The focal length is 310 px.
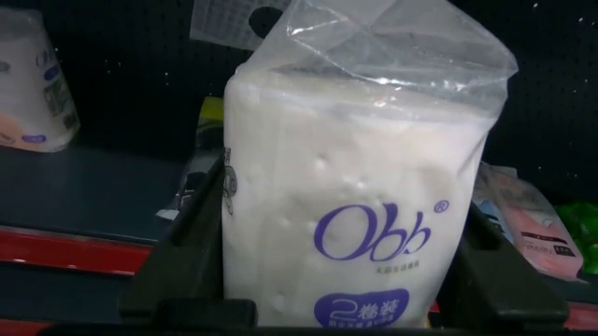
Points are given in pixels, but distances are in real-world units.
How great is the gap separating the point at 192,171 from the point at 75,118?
18.5cm

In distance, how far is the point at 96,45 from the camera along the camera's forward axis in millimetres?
484

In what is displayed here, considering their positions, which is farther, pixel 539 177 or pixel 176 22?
pixel 539 177

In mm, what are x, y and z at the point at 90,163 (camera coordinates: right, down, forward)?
(-279, -7, 410)

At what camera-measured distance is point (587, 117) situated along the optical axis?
0.56 m

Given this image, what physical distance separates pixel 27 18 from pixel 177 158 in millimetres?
223

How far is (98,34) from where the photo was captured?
472 millimetres

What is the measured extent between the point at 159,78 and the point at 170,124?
0.10m

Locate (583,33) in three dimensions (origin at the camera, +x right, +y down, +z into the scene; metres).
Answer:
(0.435, -0.206, 0.454)

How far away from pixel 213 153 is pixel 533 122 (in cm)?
58.7

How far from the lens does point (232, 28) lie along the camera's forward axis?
1.510ft

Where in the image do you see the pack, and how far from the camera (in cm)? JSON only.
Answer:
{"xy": [33, 84], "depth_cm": 33.9}

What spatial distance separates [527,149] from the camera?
615mm

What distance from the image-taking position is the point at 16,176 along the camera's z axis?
14.86 inches

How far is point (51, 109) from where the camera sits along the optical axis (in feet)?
1.22

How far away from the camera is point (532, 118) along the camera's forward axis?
1.846 ft

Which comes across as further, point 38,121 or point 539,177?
point 539,177
